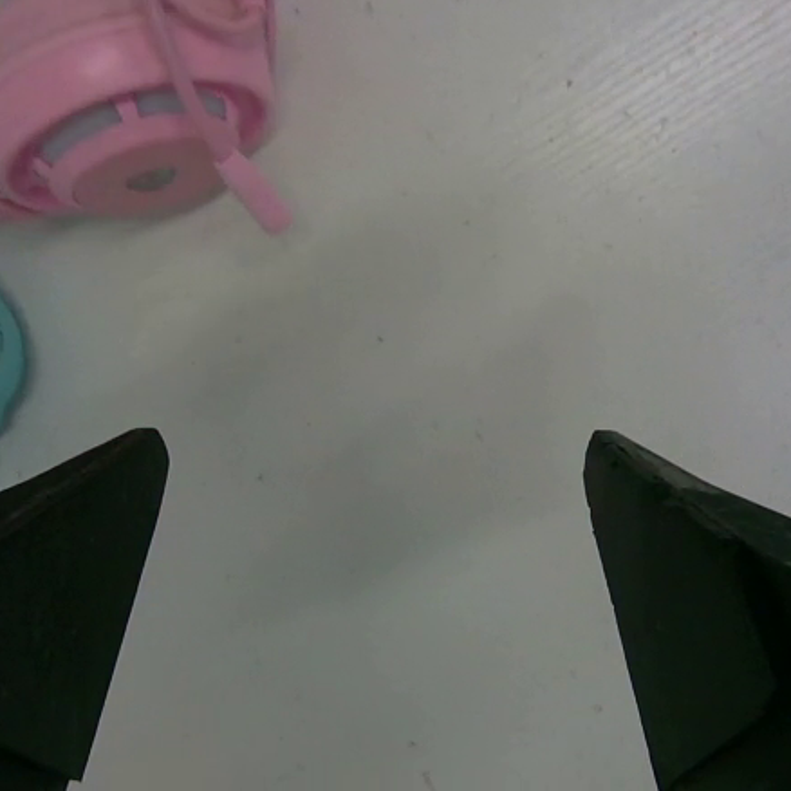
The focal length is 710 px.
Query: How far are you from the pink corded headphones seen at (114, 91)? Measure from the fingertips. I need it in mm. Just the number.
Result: 130
